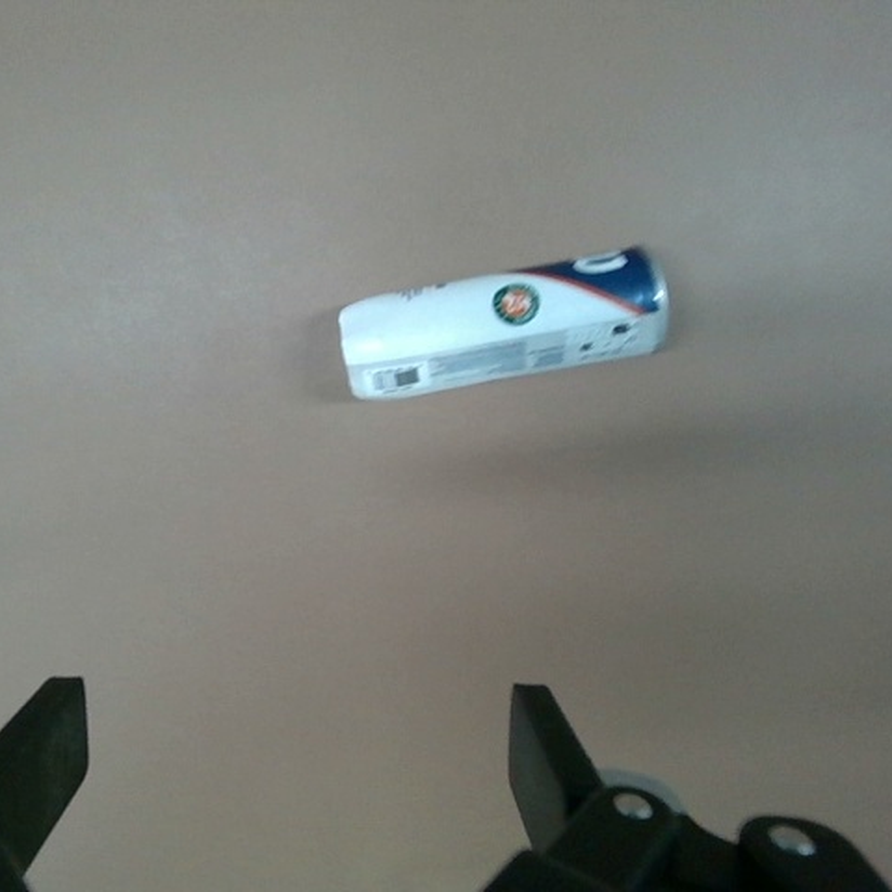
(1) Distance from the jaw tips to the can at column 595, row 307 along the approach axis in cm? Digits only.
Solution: 31.3
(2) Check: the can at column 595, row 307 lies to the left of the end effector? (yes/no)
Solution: no
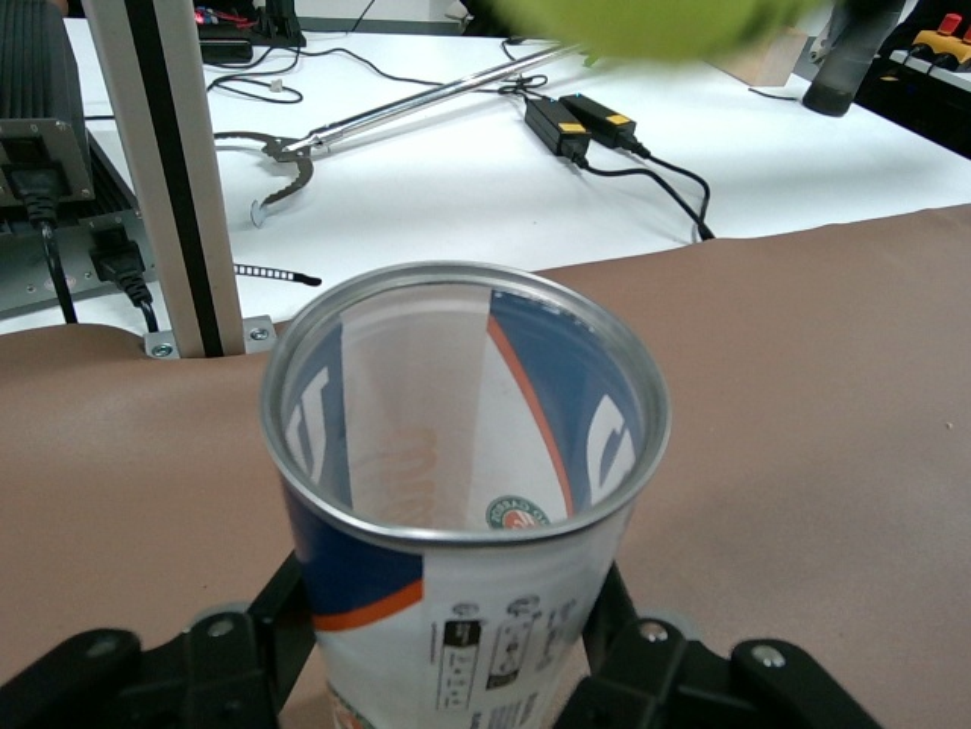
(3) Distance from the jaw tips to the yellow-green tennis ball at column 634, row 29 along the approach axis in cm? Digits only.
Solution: 4.3
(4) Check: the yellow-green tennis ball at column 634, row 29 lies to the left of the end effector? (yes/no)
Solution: no
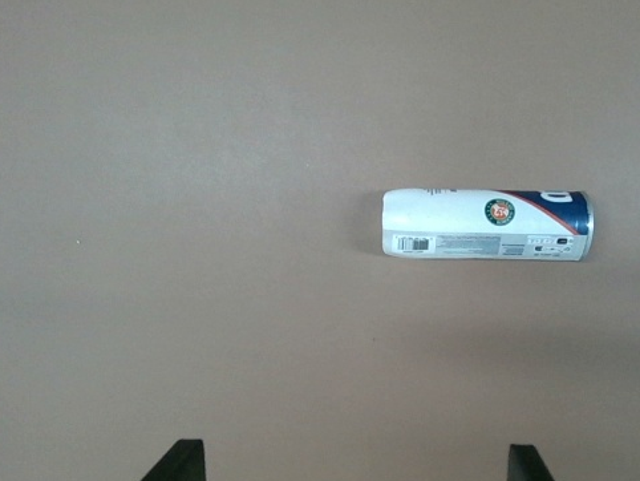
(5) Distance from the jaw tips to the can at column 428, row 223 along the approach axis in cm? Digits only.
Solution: 36.1
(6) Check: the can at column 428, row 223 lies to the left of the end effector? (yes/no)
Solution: no
